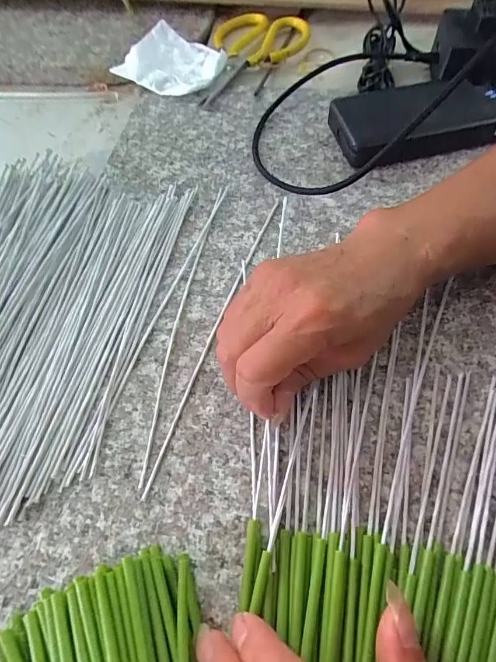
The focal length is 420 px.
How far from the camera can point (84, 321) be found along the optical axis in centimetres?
30.0

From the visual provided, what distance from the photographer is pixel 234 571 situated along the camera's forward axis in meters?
0.224

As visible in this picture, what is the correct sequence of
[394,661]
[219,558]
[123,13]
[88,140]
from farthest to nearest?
[123,13], [88,140], [219,558], [394,661]

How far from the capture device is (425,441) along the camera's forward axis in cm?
25.3

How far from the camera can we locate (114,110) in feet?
1.556

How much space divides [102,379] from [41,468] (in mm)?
64

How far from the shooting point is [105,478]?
0.824 ft

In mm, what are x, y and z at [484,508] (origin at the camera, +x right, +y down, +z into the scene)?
(130, 98, 233)

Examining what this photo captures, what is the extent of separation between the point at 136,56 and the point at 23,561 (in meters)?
0.495

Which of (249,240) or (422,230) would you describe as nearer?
(422,230)

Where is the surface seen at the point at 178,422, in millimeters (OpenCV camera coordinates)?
(-44, 57, 266)

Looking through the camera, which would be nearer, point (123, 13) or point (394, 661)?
point (394, 661)

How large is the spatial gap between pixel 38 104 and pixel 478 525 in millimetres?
573

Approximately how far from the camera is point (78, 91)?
1.598 feet

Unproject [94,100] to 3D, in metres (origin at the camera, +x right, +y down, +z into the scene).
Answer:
(-0.173, -0.260, 0.477)

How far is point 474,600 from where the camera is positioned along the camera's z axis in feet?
0.681

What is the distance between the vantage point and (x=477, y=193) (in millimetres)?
266

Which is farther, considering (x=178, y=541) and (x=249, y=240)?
(x=249, y=240)

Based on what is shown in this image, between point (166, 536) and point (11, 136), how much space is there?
1.486 feet

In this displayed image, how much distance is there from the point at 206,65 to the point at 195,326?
324 millimetres

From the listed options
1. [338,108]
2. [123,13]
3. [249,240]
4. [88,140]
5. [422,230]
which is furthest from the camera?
[123,13]

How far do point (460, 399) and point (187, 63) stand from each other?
0.443 metres

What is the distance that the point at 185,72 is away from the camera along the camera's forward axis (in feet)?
1.507
